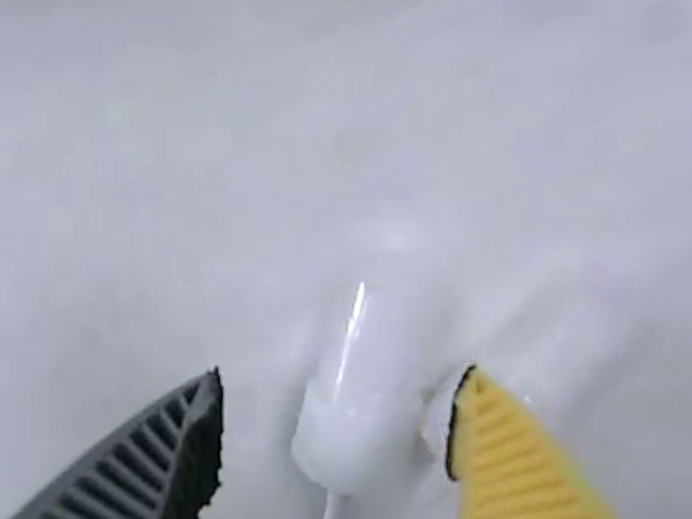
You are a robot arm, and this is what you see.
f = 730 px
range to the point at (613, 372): 6.1 inches
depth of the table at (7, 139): 5.7 inches
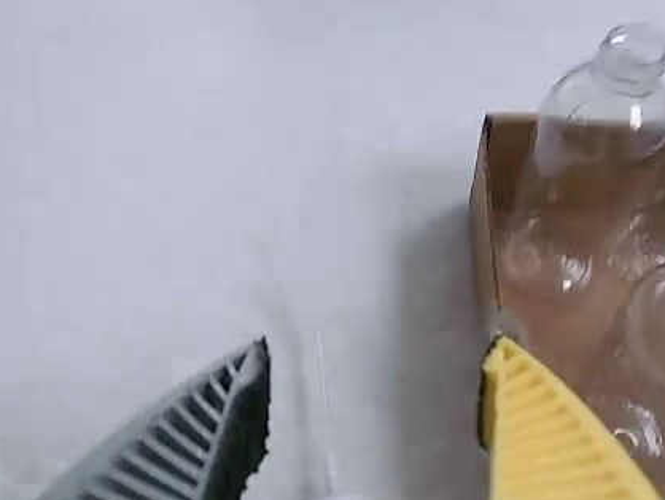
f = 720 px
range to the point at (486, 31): 15.6 inches
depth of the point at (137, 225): 13.8 inches
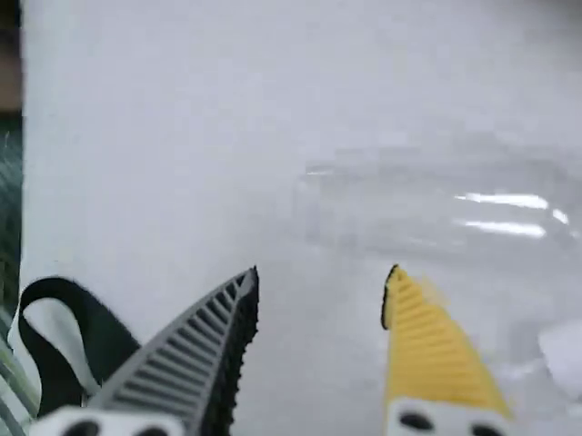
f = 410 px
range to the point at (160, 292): 11.4 inches
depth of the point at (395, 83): 6.5 inches
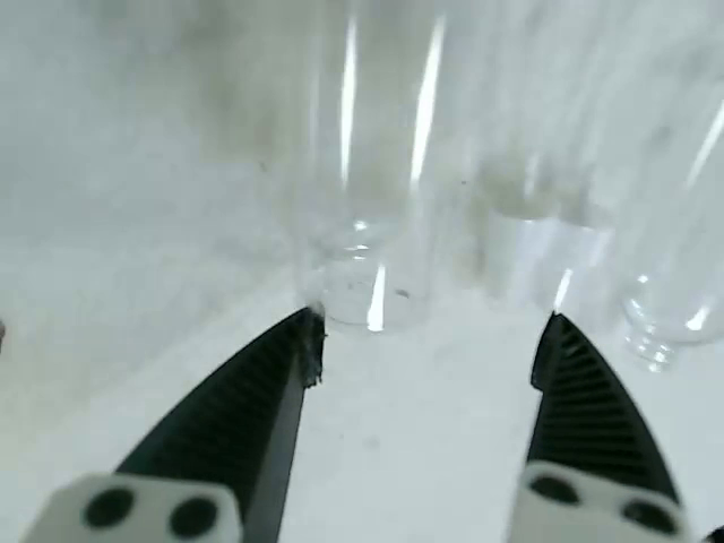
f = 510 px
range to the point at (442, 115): 6.7 inches
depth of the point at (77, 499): 2.8 inches
